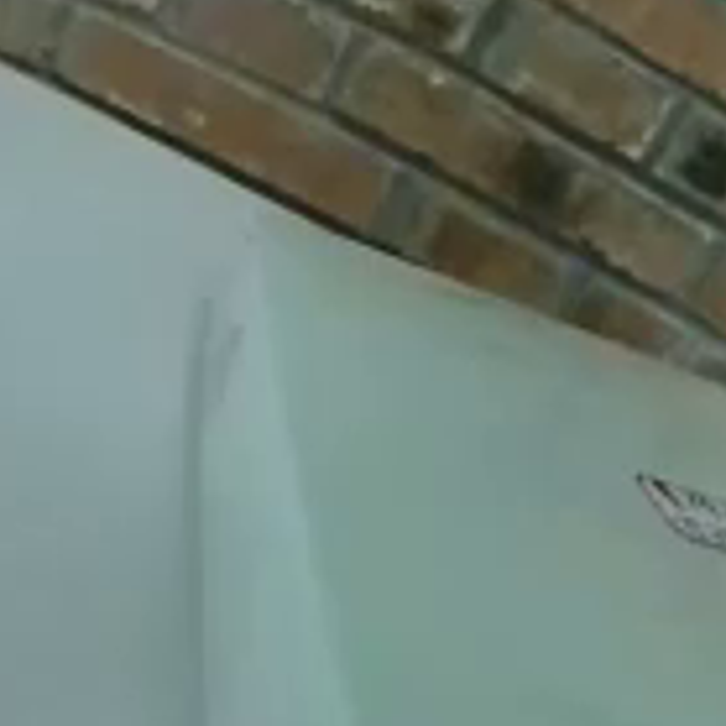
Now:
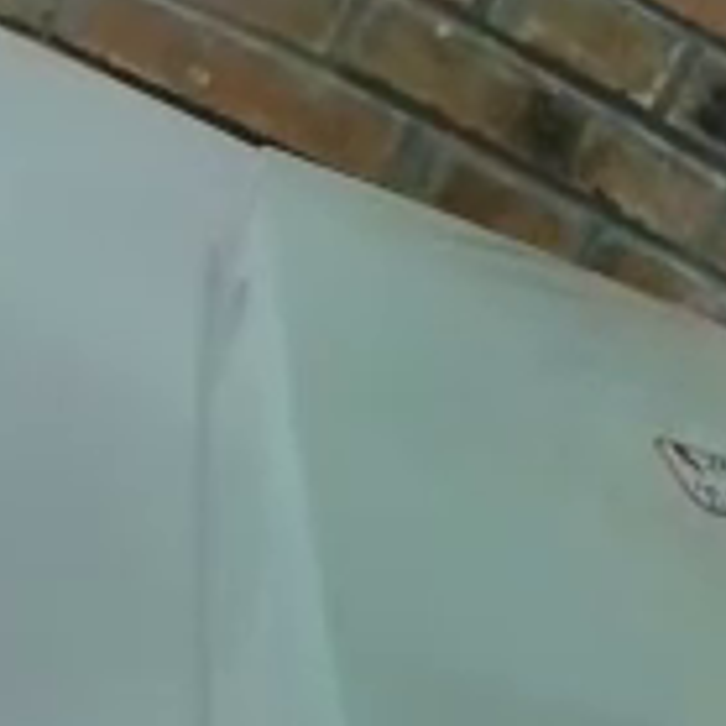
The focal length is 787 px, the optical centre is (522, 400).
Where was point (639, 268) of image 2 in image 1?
[622, 319]
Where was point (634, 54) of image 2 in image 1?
[624, 107]
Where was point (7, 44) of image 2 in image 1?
[8, 80]
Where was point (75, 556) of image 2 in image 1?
[62, 618]
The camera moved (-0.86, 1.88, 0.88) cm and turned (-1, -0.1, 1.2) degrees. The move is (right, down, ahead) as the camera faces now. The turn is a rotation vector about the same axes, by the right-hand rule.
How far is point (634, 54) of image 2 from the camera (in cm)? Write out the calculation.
In image 1: (624, 107)
Lens distortion: too large to triangulate
Estimated depth ≈ 42.3 cm
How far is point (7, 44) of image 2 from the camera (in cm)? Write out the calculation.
In image 1: (8, 80)
Lens distortion: too large to triangulate
Estimated depth ≈ 40.1 cm
